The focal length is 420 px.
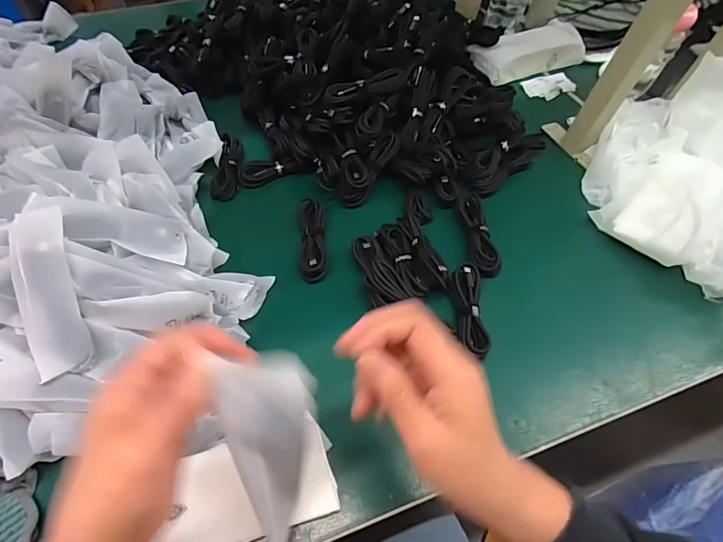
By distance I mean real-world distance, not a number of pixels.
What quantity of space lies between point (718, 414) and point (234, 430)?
4.773 feet

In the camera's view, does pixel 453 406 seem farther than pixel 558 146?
No

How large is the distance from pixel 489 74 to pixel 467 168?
0.815 feet

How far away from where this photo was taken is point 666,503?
876 mm

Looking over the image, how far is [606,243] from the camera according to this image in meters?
0.559

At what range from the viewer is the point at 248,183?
0.559 metres

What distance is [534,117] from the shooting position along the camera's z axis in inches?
27.54

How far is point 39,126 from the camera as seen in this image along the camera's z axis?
0.477m

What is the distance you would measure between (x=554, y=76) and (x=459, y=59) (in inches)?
7.98

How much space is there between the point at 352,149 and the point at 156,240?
276 mm

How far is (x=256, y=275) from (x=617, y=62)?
19.80 inches

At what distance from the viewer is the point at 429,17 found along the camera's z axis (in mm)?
674

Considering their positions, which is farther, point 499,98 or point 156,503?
point 499,98

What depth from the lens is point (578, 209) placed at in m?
0.587

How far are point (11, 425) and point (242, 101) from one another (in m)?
0.504

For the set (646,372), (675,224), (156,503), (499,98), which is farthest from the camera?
(499,98)

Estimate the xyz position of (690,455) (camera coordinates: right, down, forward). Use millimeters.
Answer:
(847, 481, 1208)

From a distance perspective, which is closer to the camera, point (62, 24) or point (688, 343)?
point (688, 343)

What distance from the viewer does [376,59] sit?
0.609 meters

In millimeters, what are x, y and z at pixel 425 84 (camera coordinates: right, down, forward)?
(85, -255, 589)

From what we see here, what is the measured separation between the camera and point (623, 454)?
4.097ft

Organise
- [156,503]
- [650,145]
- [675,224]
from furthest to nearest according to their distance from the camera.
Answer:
[650,145]
[675,224]
[156,503]

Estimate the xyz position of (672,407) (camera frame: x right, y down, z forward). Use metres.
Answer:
(0.838, 0.373, 1.257)
